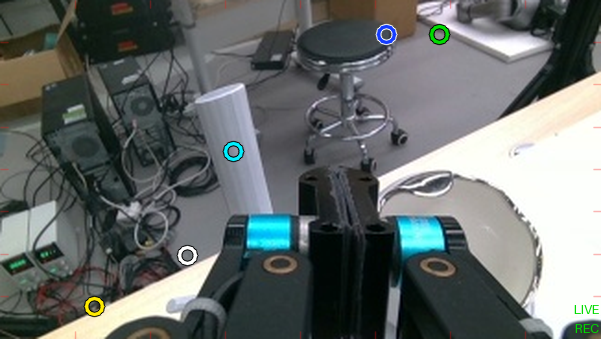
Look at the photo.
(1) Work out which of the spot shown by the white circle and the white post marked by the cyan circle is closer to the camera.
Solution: white post marked by the cyan circle
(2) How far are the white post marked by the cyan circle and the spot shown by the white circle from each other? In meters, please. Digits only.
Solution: 1.24
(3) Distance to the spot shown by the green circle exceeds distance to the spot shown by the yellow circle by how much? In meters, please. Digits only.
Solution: 1.24
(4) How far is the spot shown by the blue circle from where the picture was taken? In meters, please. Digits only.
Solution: 1.30
